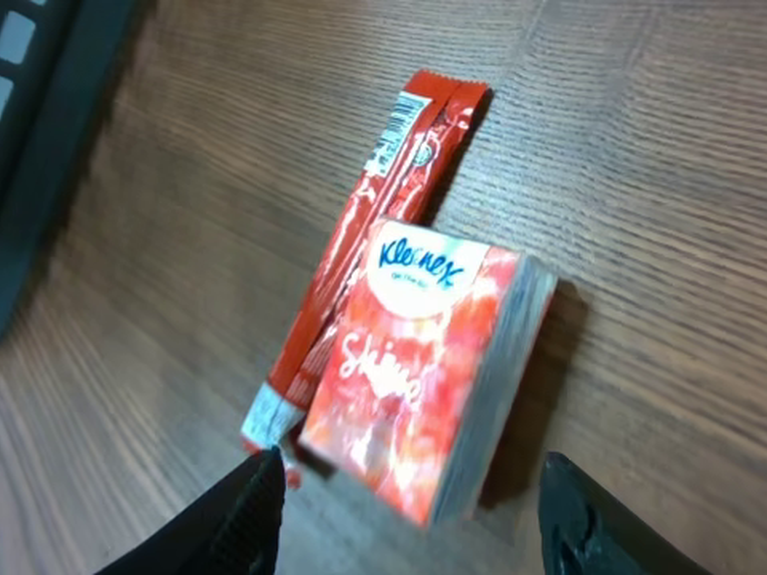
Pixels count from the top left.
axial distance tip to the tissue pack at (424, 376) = 0.04m.
